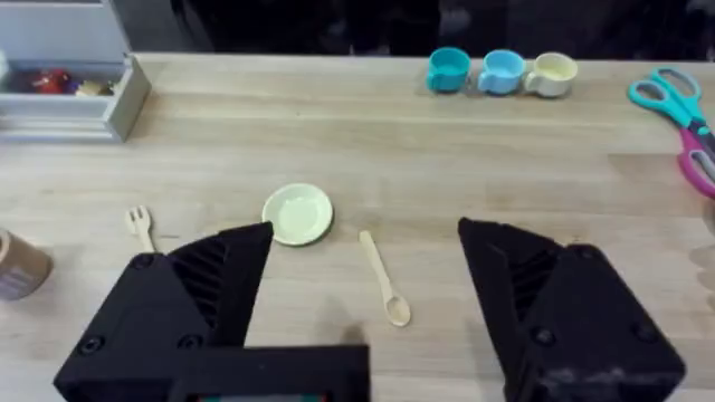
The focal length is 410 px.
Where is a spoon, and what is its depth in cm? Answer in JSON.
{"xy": [398, 313], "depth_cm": 41.3}
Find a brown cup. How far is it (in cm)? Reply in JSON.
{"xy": [26, 267], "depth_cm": 41.3}
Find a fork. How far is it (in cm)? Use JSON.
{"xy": [137, 217], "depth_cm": 47.7}
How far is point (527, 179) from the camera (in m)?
0.501
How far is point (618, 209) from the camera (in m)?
0.478
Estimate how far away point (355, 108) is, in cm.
56.5
